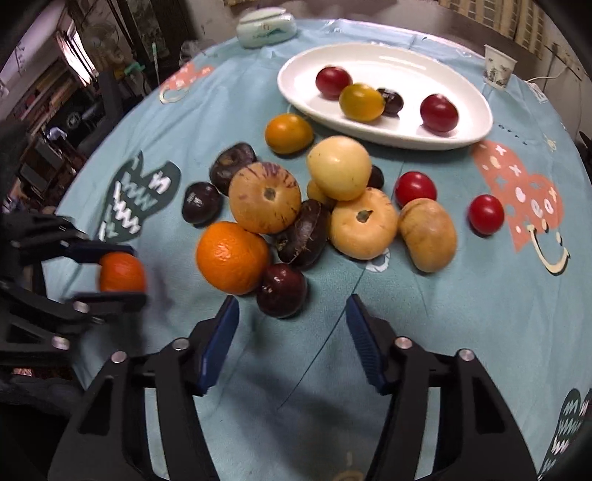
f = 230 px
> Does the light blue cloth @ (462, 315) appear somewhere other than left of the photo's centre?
yes
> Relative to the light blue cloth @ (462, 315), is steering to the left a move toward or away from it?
away from
